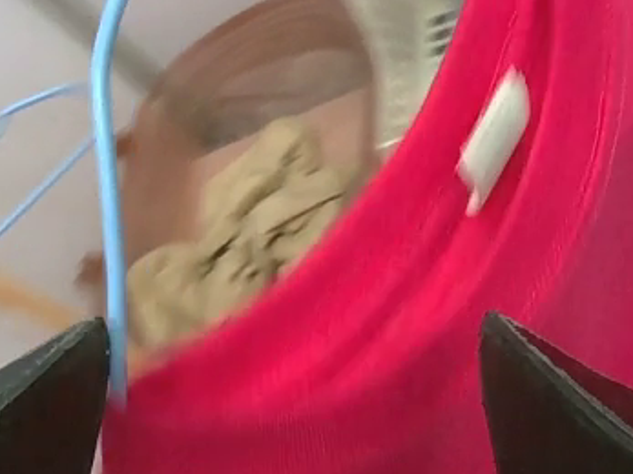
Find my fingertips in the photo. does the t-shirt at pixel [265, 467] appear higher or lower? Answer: lower
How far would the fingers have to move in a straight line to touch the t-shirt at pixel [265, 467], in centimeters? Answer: 3.0cm
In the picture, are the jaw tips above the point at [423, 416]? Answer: yes
